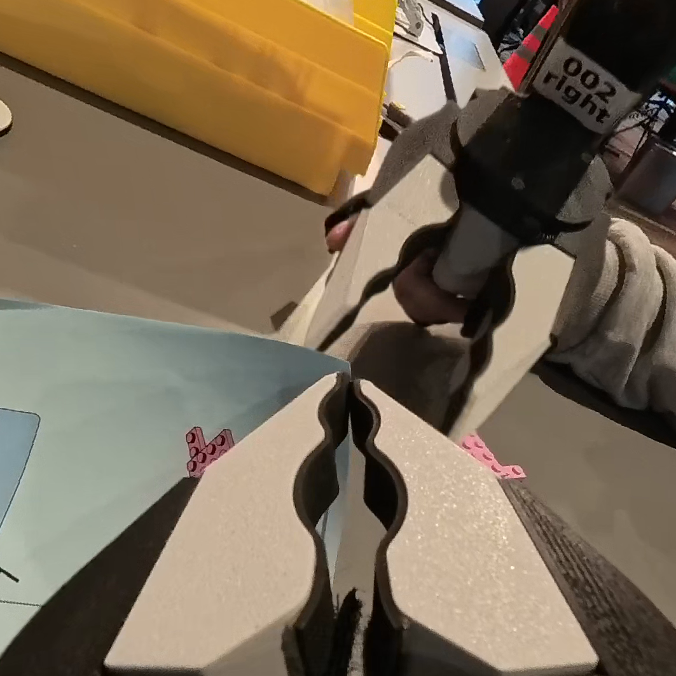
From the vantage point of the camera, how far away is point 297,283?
1.009 ft

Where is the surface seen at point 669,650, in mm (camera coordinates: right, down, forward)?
(43, 41, 58)

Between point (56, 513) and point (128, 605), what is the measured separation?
109 mm

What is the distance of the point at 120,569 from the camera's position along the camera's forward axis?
0.240 ft

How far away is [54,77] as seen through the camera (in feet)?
1.258

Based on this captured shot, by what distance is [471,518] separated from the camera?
8.2cm

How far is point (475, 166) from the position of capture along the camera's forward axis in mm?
226

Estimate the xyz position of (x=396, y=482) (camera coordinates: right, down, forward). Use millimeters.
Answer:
(11, 28, 92)

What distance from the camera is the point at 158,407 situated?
0.198 meters

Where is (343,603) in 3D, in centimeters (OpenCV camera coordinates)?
(0.2, 9.4, 16.4)

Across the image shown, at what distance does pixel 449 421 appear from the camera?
182 mm

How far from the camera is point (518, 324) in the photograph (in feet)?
0.654

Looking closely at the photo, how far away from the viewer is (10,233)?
250 mm
